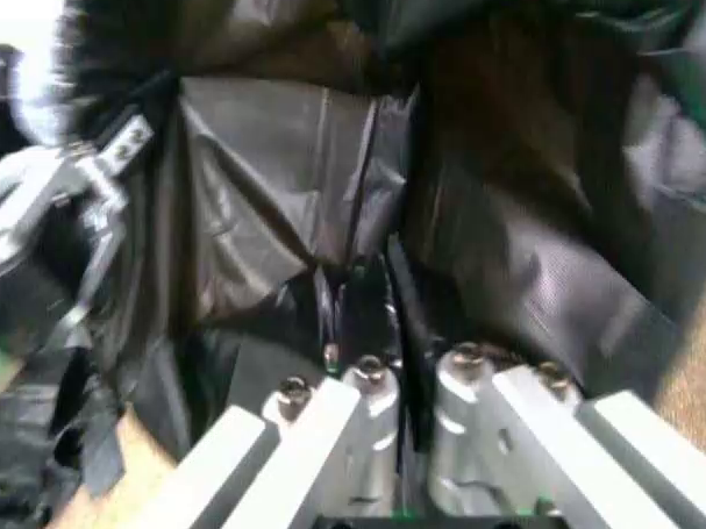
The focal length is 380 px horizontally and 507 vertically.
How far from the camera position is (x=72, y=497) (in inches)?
24.11

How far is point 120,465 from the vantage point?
0.601m

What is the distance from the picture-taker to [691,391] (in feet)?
1.283

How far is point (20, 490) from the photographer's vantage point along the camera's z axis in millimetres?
573

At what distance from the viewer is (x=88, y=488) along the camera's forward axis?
59.6cm

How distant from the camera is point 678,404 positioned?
38.8cm

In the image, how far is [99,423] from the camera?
2.020 ft

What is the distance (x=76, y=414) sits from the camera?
604mm
